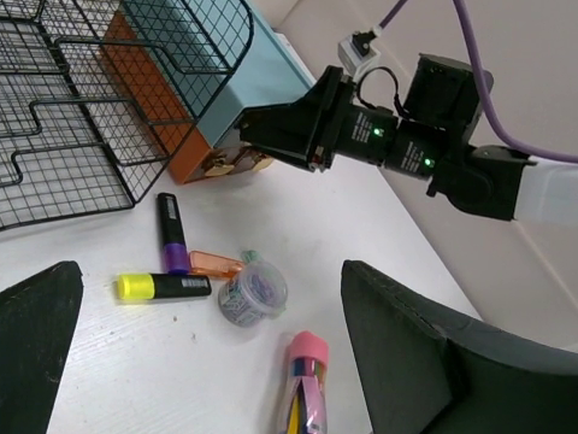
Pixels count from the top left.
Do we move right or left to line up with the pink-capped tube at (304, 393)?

right

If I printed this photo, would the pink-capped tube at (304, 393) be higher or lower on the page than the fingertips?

lower

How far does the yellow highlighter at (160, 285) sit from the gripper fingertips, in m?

approximately 0.338 metres

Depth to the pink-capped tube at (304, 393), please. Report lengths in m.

approximately 0.473 metres

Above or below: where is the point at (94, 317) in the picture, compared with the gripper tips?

below

